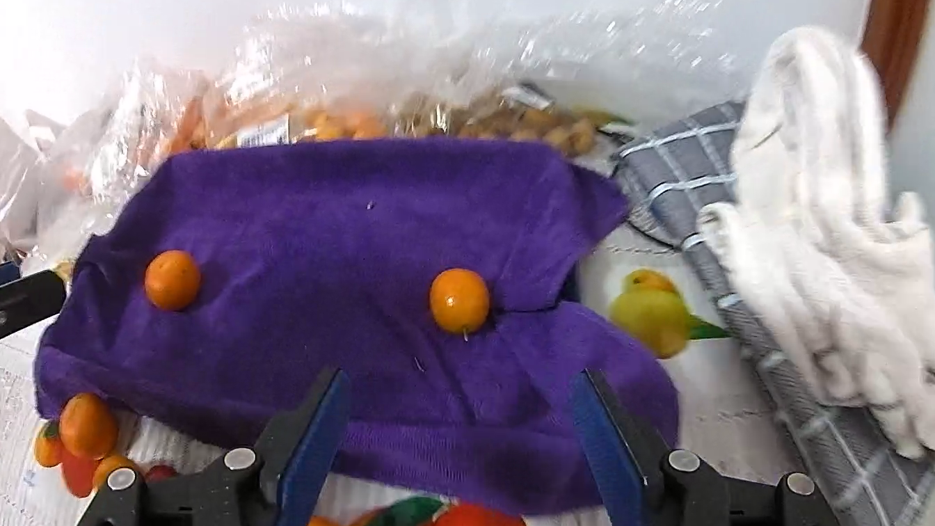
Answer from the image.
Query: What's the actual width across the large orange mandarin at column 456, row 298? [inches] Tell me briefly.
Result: Something like 1.2 inches.
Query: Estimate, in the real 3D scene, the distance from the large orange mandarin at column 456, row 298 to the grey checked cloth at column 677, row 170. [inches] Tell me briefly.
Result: Around 6.9 inches.
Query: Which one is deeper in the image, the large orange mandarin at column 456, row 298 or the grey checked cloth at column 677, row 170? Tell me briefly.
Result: The grey checked cloth is the farther one.
